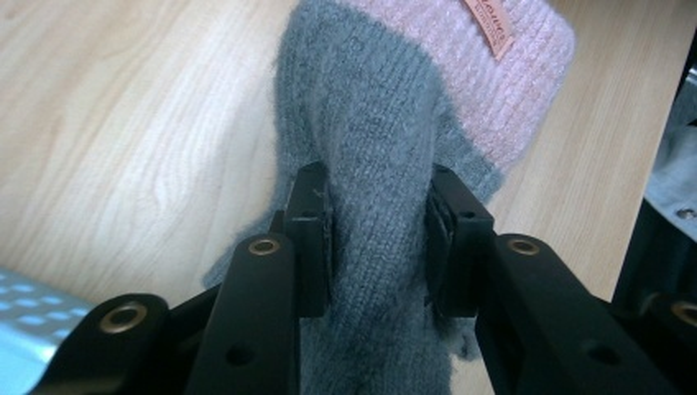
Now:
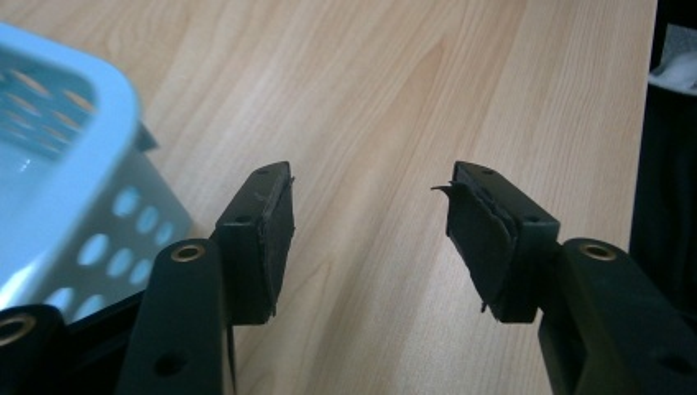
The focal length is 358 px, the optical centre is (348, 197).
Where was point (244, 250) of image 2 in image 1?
on the gripper
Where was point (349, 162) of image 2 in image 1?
hidden
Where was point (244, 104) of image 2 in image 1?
hidden
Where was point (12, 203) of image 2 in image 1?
hidden
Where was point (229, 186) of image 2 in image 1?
hidden
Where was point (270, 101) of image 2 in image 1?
hidden
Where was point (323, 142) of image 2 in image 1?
hidden
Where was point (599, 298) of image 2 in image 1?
on the gripper
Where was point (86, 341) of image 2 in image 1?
on the gripper
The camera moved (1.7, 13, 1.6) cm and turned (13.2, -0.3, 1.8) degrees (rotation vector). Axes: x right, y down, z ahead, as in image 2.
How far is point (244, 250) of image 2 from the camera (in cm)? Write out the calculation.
Same point in image 1: it moves with the camera, so can't triangulate
Depth ≈ 7.6 cm
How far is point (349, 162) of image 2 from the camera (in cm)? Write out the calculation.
Same point in image 1: hidden, so can't triangulate
Depth ≈ 17.2 cm
